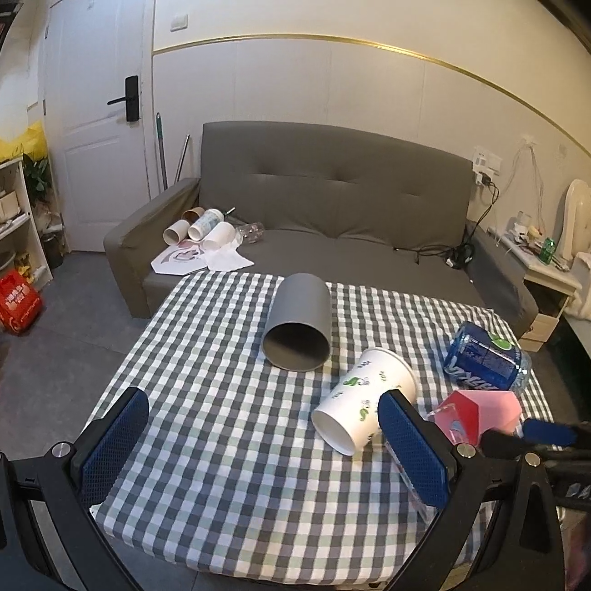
<question>Would cropping away the right half of the photo leave the blue plastic bottle at (481,360) in it?</question>
<answer>No.</answer>
<question>To centre the blue plastic bottle at (481,360) in a zoomed-in view, which direction should the view window pan, right or left?</question>
<answer>Right.</answer>
<question>For the grey cup at (296,337) and the white paper cup at (344,419) to be equally far from the camera by moving only the grey cup at (296,337), should the grey cup at (296,337) go away from the camera or toward the camera?</question>
<answer>Toward the camera.</answer>
<question>Sorting objects by depth in ascending order, with depth measured from the camera, which comes last, the white paper cup at (344,419) or the grey cup at (296,337)?</question>
<answer>The grey cup.</answer>
